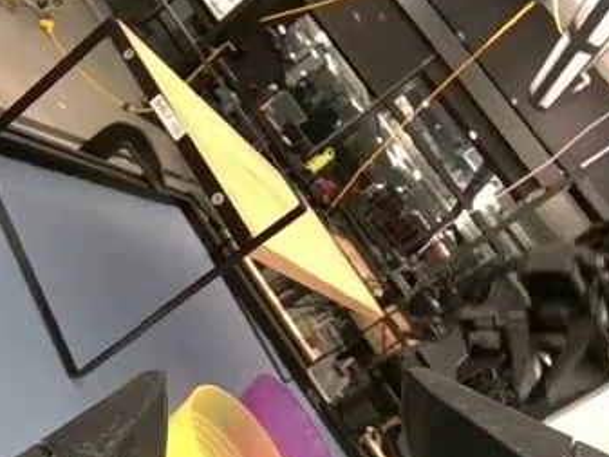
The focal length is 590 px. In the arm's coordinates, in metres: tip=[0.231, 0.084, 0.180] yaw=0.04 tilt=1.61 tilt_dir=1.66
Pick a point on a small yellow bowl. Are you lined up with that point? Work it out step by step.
Small yellow bowl: pixel (214, 443)
Where the gripper would land if lowered straight down: below the image
Error right in the image ≈ 0.137 m
Error up in the image ≈ 0.314 m
Image right, in the arm's axes = (cos(yaw), sin(yaw)) = (cos(0.04), sin(0.04)) = (0.999, 0.040)
Image up, in the arm's axes = (-sin(yaw), cos(yaw)) = (-0.040, 0.999)
Move = error right × image right + error up × image up = 0.137 × (0.999, 0.040) + 0.314 × (-0.040, 0.999) = (0.124, 0.319) m
Target = tip + move = (0.231, 0.084) + (0.124, 0.319) = (0.355, 0.403) m
Distance to move = √(0.124² + 0.319²) = 0.342 m
Lined up (within 0.02 m)? 0.342 ≥ 0.02, so no
